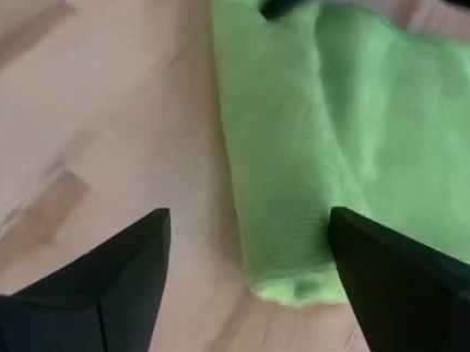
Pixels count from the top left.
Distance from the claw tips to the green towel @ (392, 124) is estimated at 4.6 inches.
